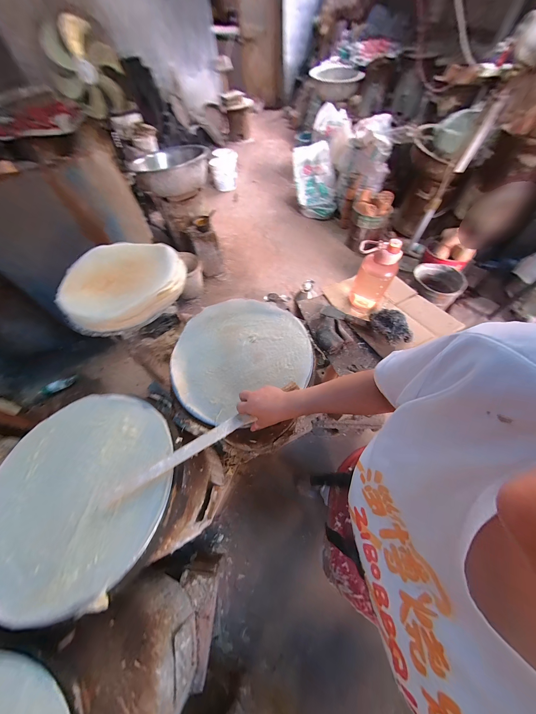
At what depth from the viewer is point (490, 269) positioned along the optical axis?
71.84 inches

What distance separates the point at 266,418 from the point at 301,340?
255 millimetres

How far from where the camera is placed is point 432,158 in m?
1.689

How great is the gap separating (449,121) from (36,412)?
10.863 ft

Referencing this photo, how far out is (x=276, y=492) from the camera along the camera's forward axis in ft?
3.944

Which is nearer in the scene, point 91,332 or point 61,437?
point 61,437

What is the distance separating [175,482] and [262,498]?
0.889 metres

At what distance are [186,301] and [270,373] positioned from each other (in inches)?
66.20

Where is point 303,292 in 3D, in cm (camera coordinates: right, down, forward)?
(21.4, -39.5, 140.6)

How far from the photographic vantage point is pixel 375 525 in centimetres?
26.2

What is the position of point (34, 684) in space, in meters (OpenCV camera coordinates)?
(-0.332, 0.467, 0.330)

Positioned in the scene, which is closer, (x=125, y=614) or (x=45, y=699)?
(x=45, y=699)

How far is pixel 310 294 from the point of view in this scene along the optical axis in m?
1.406

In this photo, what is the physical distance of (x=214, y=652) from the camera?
3.007ft

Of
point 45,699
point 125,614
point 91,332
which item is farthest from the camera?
point 91,332

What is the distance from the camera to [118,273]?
76.6cm

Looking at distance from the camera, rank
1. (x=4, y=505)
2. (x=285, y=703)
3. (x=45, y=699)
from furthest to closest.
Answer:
(x=285, y=703) → (x=4, y=505) → (x=45, y=699)

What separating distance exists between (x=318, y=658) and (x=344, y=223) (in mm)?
3040

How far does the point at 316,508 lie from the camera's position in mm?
1167

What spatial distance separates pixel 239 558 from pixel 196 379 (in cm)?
99.9

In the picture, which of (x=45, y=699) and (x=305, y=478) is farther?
(x=305, y=478)

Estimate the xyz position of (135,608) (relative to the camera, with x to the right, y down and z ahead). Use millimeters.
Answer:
(-315, 599, 552)

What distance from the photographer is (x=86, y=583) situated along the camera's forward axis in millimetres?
380
